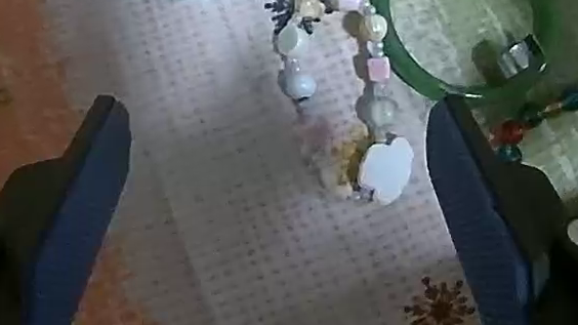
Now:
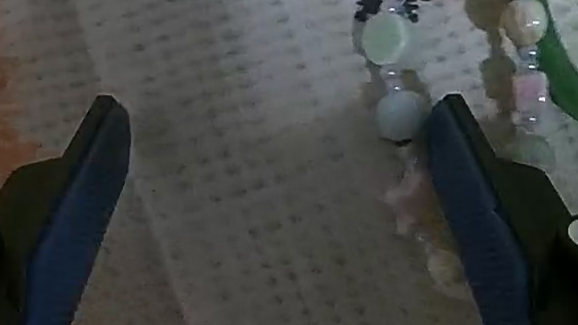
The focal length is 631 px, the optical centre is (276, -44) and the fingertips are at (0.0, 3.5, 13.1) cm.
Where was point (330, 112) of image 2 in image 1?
[260, 85]
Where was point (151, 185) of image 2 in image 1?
[152, 131]
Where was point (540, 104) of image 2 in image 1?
[388, 78]
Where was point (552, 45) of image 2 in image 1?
[397, 45]
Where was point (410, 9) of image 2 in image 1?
[306, 26]
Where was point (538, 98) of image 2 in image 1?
[385, 74]
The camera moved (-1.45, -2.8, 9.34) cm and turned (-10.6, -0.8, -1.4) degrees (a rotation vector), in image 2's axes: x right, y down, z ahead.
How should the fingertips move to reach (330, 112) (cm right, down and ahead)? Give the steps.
Match in image 1: (260, 85)
Lens distortion: small
With the camera's turn undone = (260, 85) rotated by (10.6, 0.8, 1.4) degrees = (267, -34)
Shift in y = -34 - 112 = -146 px
Pixels from centre = -34 - (-44) = 10 px
Depth = (focal length * move down - pixels from centre * move ahead) / shift = (631 * (-2.8) - 10 * 9.34) / (-146) = (-1766.8 - 93.4) / (-146) = -1860.2 / (-146) = 12.7 cm
Right of the camera = (x - centre x) * depth / focal length = (330 - 276) * 12.7 / 631 = 1.1 cm
Down from the camera = (y - centre y) * depth / focal length = (112 - (-44)) * 12.7 / 631 = 3.1 cm
From the fingertips = (right, down, depth) - fingertips = (1.1, 3.1, 12.7) - (0.0, 3.5, 13.1) = (1.1, -0.4, -0.4) cm
Would the fingertips close on that exact spot? yes
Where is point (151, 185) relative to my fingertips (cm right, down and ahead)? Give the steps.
Match in image 1: (152, 131)
Lens distortion: significant, but it mostly cancels in the depth
With the camera's turn undone = (152, 131) rotated by (10.6, 0.8, 1.4) degrees = (162, 7)
Shift in y = 7 - 185 = -178 px
Pixels from centre = 7 - (-44) = 51 px
Depth = (focal length * move down - pixels from centre * move ahead) / shift = (631 * (-2.8) - 51 * 9.34) / (-178) = (-1766.8 - 476.34) / (-178) = -2243.14 / (-178) = 12.6 cm
Right of the camera ~ -2.7 cm
Down from the camera ~ 4.9 cm
From the fingertips = (right, down, depth) - fingertips = (-2.7, 4.9, 12.6) - (0.0, 3.5, 13.1) = (-2.7, 1.4, -0.5) cm
Would the fingertips close on that exact spot? maybe
